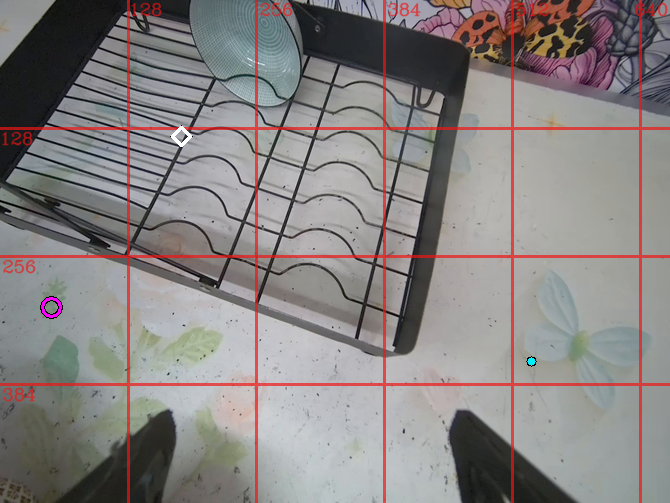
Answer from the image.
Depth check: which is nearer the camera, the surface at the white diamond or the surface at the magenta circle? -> It's the surface at the magenta circle.
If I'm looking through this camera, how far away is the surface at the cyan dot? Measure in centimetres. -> The depth is 26.6 cm.
